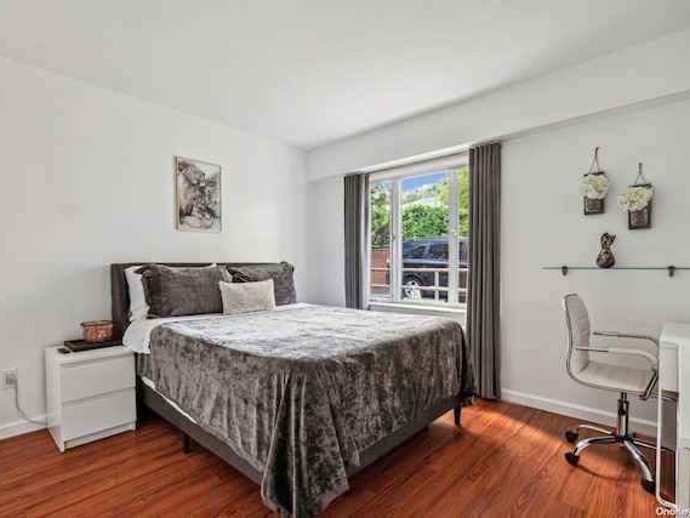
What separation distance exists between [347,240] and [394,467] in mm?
2700

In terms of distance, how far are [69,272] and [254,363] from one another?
207 cm

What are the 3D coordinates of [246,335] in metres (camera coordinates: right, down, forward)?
(-0.61, 0.47, 2.14)

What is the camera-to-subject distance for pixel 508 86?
2.96m

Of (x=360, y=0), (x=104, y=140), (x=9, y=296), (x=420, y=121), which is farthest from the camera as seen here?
(x=420, y=121)

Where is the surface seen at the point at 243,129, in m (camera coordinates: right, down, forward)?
(-1.14, -1.45, 3.87)

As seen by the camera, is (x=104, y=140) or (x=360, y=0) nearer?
(x=360, y=0)

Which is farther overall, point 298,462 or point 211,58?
point 211,58

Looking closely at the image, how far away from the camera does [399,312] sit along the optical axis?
13.1 ft

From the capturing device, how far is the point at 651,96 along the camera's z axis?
7.81 feet

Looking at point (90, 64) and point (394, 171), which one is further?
point (394, 171)

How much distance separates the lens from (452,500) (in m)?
1.81

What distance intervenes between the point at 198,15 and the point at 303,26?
2.05 feet

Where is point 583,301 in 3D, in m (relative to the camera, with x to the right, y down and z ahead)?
(1.88, 0.34, 2.81)

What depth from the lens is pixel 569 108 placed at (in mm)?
2684

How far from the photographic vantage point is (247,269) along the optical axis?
3543 millimetres

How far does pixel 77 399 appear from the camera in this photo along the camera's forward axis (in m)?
2.27

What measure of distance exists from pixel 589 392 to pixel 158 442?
10.6 feet

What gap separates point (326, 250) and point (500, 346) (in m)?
2.39

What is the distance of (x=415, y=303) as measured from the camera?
13.0 feet

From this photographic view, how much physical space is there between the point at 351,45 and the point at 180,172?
2.01m

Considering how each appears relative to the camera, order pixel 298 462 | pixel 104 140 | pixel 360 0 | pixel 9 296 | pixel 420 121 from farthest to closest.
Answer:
pixel 420 121 > pixel 104 140 > pixel 9 296 > pixel 360 0 > pixel 298 462

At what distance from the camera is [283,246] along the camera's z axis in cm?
438
